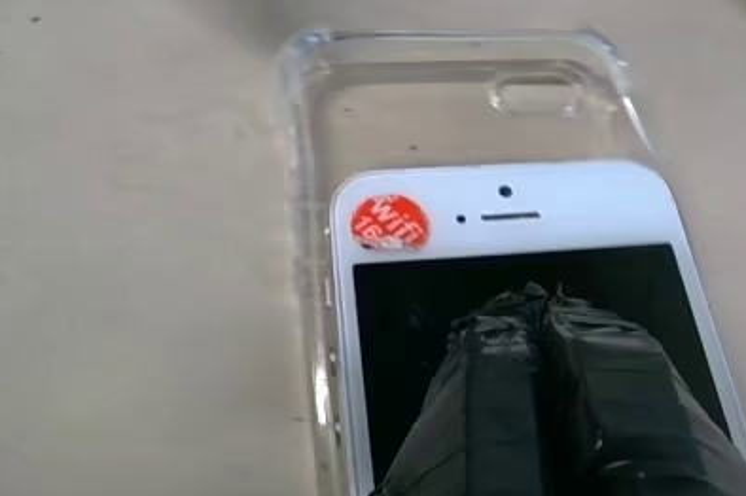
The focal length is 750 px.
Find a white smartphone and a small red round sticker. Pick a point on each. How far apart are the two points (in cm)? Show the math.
White smartphone: pixel (430, 243), depth ~ 11.4 cm
Small red round sticker: pixel (387, 222), depth ~ 11.4 cm
Difference in the image plane ~ 0.7 cm
Depth difference = 11.4 - 11.4 = 0.0 cm
Straight-line distance = sqrt(difference in the image plane**2 + depth difference**2) = sqrt(0.7**2 + 0.0**2) = 0.7 cm
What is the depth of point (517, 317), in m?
0.093
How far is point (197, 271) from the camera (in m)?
0.109
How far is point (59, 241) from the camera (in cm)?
10.6
